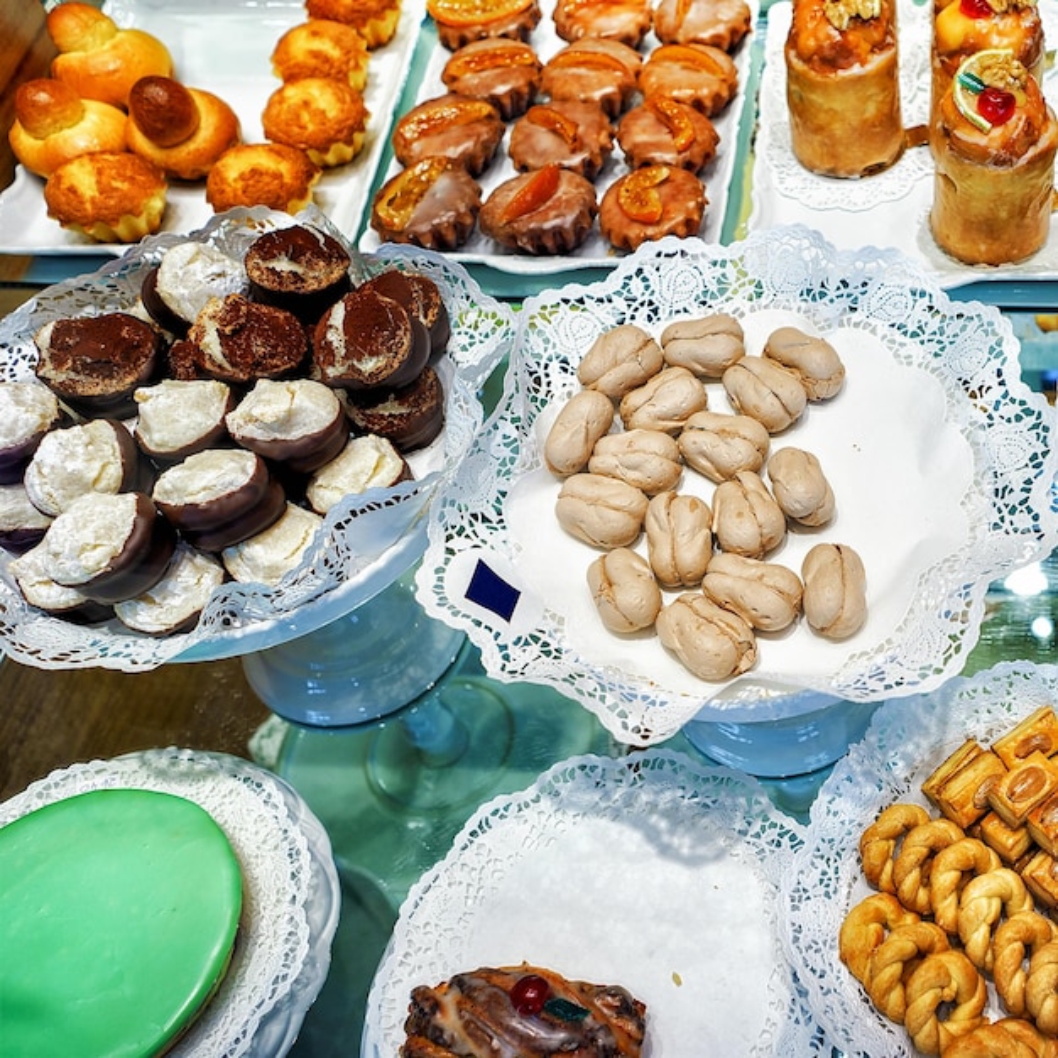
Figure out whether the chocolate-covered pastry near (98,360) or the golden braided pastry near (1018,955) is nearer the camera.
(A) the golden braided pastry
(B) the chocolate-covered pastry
(A) the golden braided pastry
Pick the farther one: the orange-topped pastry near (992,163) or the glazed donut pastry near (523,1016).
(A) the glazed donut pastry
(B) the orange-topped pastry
(B) the orange-topped pastry
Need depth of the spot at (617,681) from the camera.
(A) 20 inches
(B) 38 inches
(B) 38 inches
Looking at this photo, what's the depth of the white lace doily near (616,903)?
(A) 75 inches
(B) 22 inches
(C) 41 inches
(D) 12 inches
(C) 41 inches
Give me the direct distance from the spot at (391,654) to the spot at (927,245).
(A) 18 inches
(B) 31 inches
(A) 18 inches
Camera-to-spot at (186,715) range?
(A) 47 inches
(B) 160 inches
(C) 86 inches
(A) 47 inches
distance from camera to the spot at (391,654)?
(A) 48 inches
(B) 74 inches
(A) 48 inches
